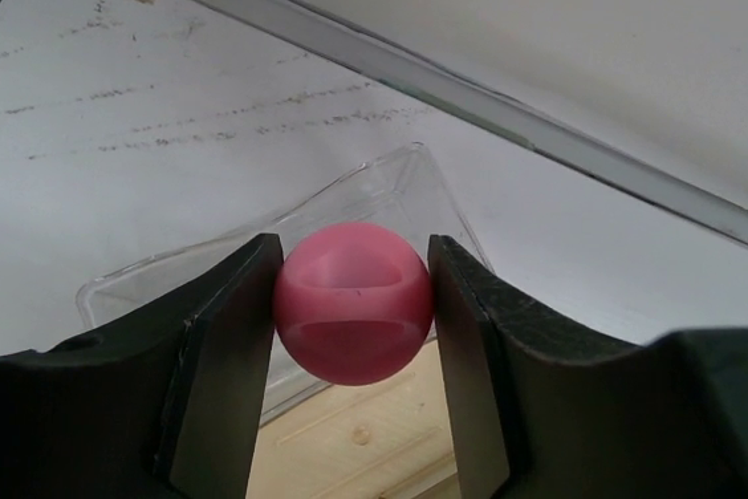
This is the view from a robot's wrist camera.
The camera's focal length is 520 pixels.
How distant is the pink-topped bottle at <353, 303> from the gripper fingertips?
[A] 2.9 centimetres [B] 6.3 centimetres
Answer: [A]
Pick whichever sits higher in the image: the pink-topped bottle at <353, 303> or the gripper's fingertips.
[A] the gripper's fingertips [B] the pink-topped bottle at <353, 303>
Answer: [A]
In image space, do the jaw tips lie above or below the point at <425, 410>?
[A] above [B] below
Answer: [A]
